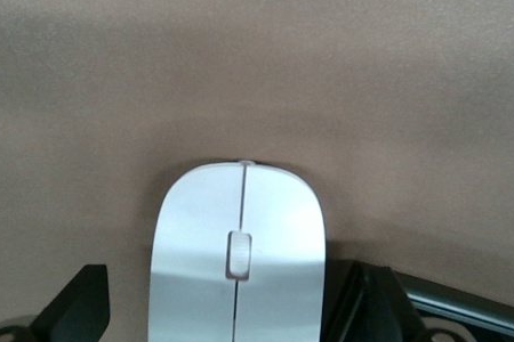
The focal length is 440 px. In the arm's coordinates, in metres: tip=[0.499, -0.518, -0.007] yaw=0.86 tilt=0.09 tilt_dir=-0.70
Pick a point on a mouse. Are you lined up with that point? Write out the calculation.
Mouse: at (238, 251)
Going straight down, the gripper lands at: (238, 291)
Offset right in the picture ~ 0.002 m
Offset up in the picture ~ 0.027 m
Picture right, in the arm's axes = (cos(yaw), sin(yaw)) = (cos(0.86), sin(0.86)) = (0.652, 0.758)
Picture up, in the arm's axes = (-sin(yaw), cos(yaw)) = (-0.758, 0.652)
Move = offset right * picture right + offset up * picture up = 0.002 * (0.652, 0.758) + 0.027 * (-0.758, 0.652) = (-0.019, 0.019) m
Goal = tip + move = (0.499, -0.518) + (-0.019, 0.019) = (0.480, -0.499) m
Distance to move = sqrt((-0.019)**2 + 0.019**2) = 0.027 m
Lined up (within 0.02 m)? 0.027 >= 0.02, so no
